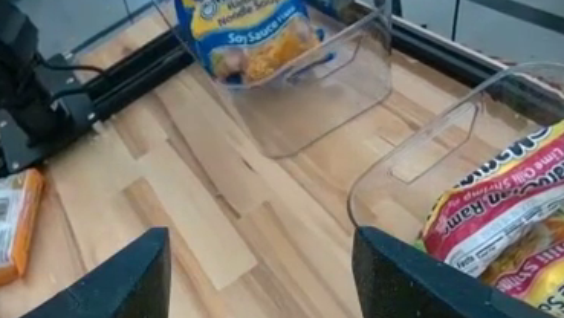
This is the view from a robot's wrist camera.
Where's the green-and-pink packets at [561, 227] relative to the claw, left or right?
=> right
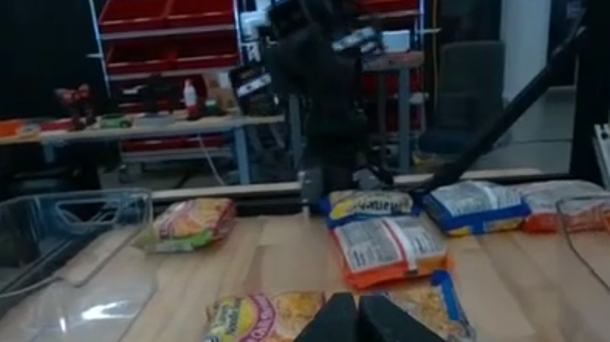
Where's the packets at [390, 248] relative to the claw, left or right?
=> right
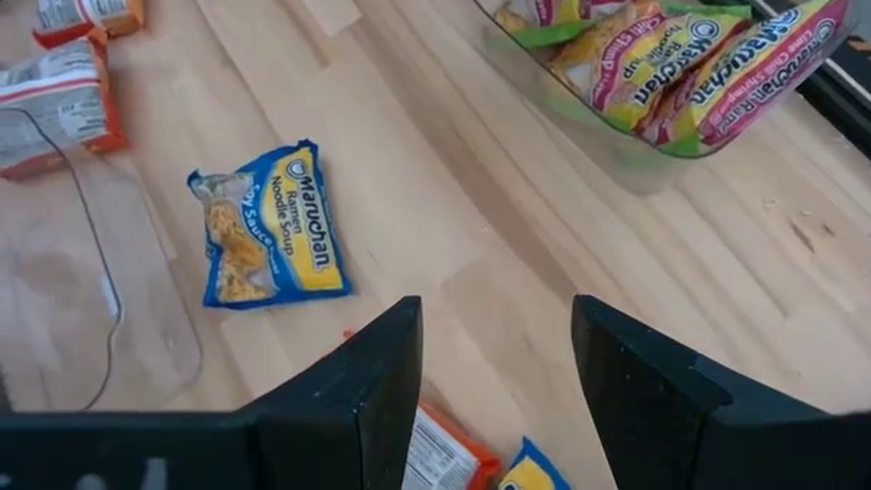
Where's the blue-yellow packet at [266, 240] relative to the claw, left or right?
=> left
